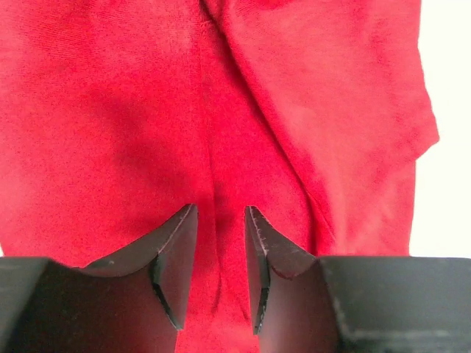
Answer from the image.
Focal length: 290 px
**Question:** Identify whether the red cloth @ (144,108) is left or right of the gripper in the image.
A. right
B. left
**Answer:** B

**Question:** How far forward until the jaws are level with the red cloth?
A. 4.0 centimeters
B. 15.3 centimeters
C. 7.8 centimeters
D. 29.9 centimeters
**Answer:** A

